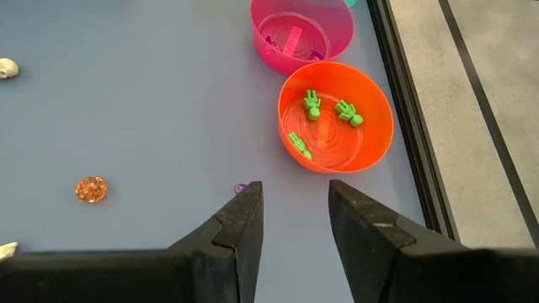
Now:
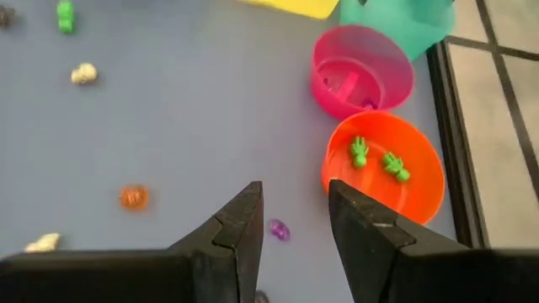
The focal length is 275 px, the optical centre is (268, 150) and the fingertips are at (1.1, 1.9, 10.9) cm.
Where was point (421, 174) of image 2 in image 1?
[373, 116]
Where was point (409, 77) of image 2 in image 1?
[350, 24]
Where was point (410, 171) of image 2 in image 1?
[362, 115]
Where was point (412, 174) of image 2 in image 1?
[364, 118]
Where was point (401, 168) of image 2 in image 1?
[354, 114]
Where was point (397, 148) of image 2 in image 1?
[347, 95]
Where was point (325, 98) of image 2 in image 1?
[271, 57]
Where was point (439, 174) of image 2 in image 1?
[387, 113]
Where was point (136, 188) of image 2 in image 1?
[91, 180]
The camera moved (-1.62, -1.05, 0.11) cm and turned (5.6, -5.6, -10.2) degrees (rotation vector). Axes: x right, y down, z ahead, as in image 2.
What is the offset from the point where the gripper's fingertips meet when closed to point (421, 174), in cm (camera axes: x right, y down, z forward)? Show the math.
In image 1: (373, 116)
Lens distortion: small, but the parallax is too slight for a reliable depth
Estimated depth ≈ 28.1 cm
Right of the camera ≈ 15.8 cm
Down from the camera ≈ 2.5 cm
Offset = (right, down, depth) − fingertips = (15.8, 2.5, 28.1) − (1.1, 1.9, 10.9) = (14.7, 0.6, 17.2) cm
Between the fingers? no
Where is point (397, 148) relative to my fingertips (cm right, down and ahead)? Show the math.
In image 1: (347, 95)
Lens distortion: small
Corrected for the turn = (347, 95) rotated by (-5.6, 5.6, 10.2) degrees = (382, 138)
Parallax in x = 382 − 397 = -15 px
Pixels from centre = 382 − 268 = 114 px
Depth = (focal length × move right − pixels from centre × move ahead) / parallax = (275 × (-1.62) − 114 × 0.11) / (-15) = (-445.5 − 12.54) / (-15) = -458.04 / (-15) = 30.5 cm
Right of the camera = (x − centre x) × depth / focal length = (397 − 268) × 30.5 / 275 = 14.3 cm
Down from the camera = (y − centre y) × depth / focal length = (148 − 150) × 30.5 / 275 = -0.2 cm
Offset = (right, down, depth) − fingertips = (14.3, -0.2, 30.5) − (1.1, 1.9, 10.9) = (13.2, -2.1, 19.6) cm
Between the fingers? no
